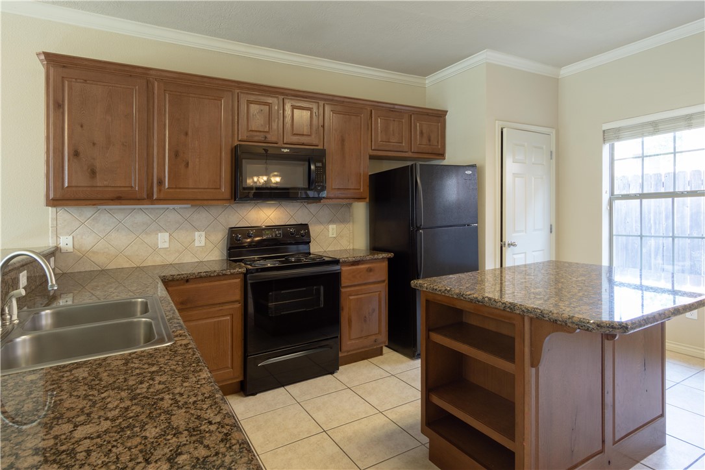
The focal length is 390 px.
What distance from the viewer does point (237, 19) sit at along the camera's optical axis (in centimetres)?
283

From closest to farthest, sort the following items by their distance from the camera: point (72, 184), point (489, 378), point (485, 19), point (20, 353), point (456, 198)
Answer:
point (20, 353), point (489, 378), point (72, 184), point (485, 19), point (456, 198)

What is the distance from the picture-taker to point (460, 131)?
3.81 metres

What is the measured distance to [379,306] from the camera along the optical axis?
3371 millimetres

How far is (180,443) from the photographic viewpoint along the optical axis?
0.66 m

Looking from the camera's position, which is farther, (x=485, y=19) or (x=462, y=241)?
(x=462, y=241)

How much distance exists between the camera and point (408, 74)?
4059 mm

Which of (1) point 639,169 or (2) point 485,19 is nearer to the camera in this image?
(2) point 485,19

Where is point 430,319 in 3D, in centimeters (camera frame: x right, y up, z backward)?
(39, -41, -192)

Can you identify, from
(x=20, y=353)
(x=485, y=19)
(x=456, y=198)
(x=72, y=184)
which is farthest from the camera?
(x=456, y=198)

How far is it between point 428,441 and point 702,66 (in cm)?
349

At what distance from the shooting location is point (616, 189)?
146 inches

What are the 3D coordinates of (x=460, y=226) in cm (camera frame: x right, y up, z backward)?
(97, 8, -349)

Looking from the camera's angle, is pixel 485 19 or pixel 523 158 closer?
pixel 485 19

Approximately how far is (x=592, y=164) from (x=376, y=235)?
2207mm

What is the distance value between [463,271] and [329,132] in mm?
1693

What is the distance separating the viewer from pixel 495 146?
363cm

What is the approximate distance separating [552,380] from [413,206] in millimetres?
1892

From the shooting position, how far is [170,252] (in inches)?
118

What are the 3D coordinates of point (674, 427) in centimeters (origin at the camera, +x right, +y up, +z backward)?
(185, -111, -224)

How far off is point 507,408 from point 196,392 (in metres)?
1.40

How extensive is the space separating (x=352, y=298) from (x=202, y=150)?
5.26 feet

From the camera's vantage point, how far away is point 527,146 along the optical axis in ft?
12.6
